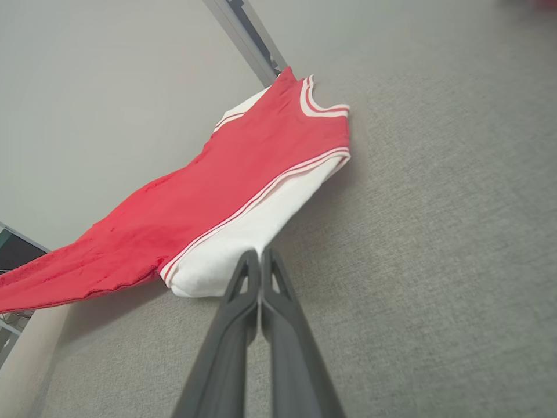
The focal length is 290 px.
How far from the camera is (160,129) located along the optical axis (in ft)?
2.373

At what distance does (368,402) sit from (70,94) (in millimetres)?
839

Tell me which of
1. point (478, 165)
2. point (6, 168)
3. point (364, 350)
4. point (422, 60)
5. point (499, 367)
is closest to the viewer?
point (499, 367)

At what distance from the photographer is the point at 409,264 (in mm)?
128

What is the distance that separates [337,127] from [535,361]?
17.3 cm

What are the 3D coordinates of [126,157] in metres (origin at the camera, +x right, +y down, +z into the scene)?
(-0.417, -0.141, 0.764)

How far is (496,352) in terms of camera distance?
3.73 inches

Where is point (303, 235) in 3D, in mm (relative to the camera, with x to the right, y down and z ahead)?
(15, 16, 173)

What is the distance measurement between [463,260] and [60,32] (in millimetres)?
808

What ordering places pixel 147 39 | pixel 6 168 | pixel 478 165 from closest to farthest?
1. pixel 478 165
2. pixel 147 39
3. pixel 6 168

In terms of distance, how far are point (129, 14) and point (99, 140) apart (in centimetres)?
31.3

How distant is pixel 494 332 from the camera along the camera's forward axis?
98 millimetres

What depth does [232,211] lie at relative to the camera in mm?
218

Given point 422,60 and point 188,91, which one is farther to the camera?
point 188,91

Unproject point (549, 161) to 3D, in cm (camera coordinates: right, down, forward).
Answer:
(11.0, -1.9, 12.3)

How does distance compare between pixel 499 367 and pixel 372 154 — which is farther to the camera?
pixel 372 154

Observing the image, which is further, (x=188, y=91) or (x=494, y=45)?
(x=188, y=91)

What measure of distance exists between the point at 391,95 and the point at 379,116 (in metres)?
0.024

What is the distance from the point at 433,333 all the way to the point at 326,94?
0.789 ft

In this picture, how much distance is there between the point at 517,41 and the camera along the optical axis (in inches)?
7.16

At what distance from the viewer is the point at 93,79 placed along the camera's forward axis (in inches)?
25.24

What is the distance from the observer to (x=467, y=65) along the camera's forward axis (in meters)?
0.193

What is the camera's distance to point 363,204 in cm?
16.2
